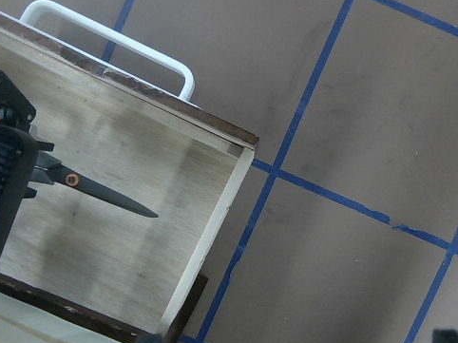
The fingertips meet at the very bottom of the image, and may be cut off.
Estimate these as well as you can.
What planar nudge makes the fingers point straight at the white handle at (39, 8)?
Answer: 21.6 centimeters left / 19.2 centimeters up
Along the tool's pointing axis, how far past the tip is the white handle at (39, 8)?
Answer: 25.8 centimeters
